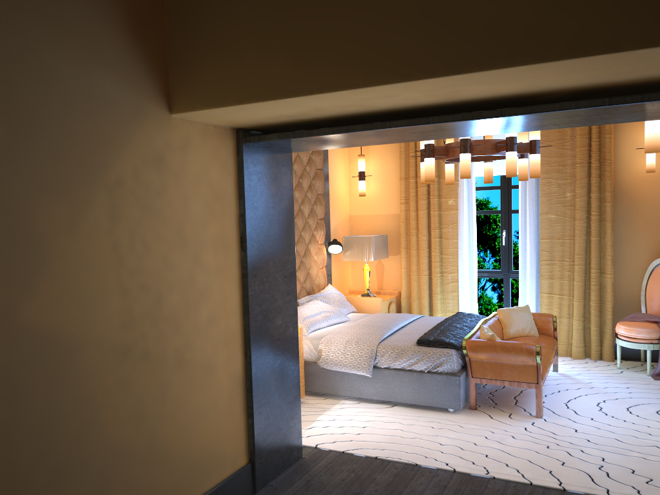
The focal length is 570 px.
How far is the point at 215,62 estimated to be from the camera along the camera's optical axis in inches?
107

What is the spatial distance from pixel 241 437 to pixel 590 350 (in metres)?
4.53

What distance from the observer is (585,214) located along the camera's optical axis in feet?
20.4

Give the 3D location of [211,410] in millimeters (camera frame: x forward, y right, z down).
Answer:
(3152, -652, 831)

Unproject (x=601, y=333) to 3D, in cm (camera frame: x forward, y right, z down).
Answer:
(632, 301, 82)

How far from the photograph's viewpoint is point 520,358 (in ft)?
15.0

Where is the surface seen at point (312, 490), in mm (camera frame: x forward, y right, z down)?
(3503, -109, 1418)

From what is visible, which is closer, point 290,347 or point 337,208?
point 290,347

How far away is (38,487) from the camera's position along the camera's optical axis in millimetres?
2200

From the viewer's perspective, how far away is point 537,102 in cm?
280

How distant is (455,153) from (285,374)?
240 cm

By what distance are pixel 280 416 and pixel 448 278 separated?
384cm

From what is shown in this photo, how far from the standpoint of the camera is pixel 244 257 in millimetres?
3382

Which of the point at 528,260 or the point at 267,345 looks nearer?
the point at 267,345

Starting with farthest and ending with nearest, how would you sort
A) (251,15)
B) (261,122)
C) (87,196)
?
(261,122), (251,15), (87,196)

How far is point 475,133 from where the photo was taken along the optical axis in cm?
320

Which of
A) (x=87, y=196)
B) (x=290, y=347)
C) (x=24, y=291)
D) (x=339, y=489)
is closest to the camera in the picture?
(x=24, y=291)

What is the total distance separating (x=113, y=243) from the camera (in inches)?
99.4

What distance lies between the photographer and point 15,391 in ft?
6.94

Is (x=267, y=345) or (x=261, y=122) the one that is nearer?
(x=261, y=122)

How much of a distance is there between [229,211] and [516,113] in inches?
64.1

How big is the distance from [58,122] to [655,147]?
10.1 feet

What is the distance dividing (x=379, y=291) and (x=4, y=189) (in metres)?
5.78
